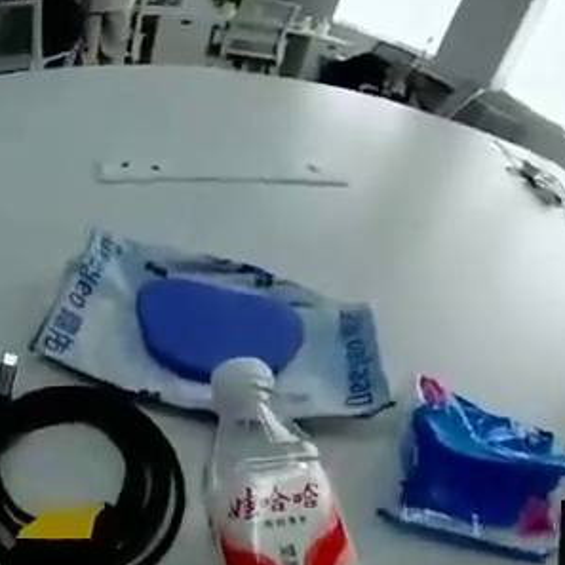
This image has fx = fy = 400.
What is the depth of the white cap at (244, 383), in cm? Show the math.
Physical span ≈ 3.1 cm
Endpoints: (212, 383), (274, 383)
Apparent span = 274 - 212 = 62 px
Depth = focal length · physical span / apparent span = 400 · 3.1 / 62 = 20.0 cm
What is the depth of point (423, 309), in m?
0.35
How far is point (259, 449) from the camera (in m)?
0.16
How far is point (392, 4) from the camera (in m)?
2.69
